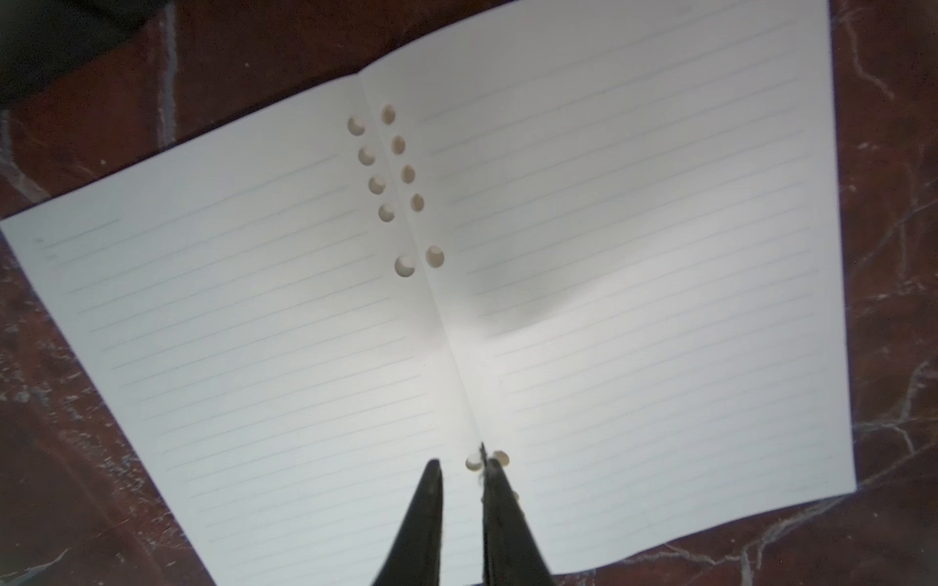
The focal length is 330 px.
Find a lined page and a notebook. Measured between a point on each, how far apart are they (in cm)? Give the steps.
Lined page: at (617, 135), depth ≈ 11.2 cm
Notebook: at (513, 242), depth ≈ 12.1 cm
Difference in the image plane ≈ 4.8 cm
Depth difference = 12.1 - 11.2 = 0.9 cm
Total distance = √(difference in the image plane² + depth difference²) = √(4.8² + 0.9²) = 4.9 cm
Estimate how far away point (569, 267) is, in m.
0.123
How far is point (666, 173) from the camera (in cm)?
11.5
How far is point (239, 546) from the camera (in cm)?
16.0
